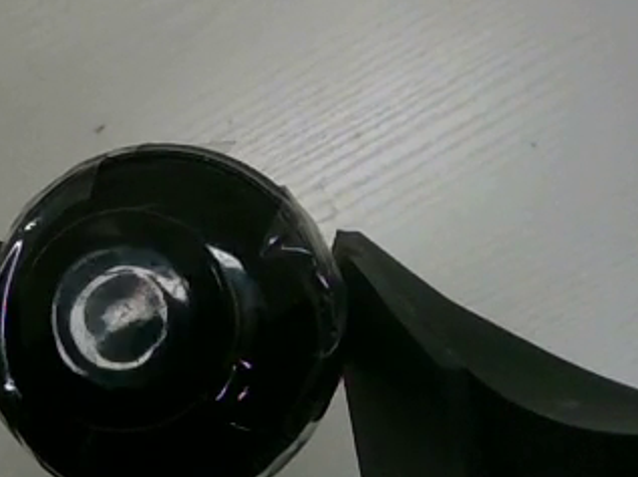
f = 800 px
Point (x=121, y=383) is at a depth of 11 cm.
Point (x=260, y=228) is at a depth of 12 cm.
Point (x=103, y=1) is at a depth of 24 cm.
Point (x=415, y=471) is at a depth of 10 cm.
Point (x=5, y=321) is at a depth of 11 cm.
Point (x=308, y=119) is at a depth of 24 cm.
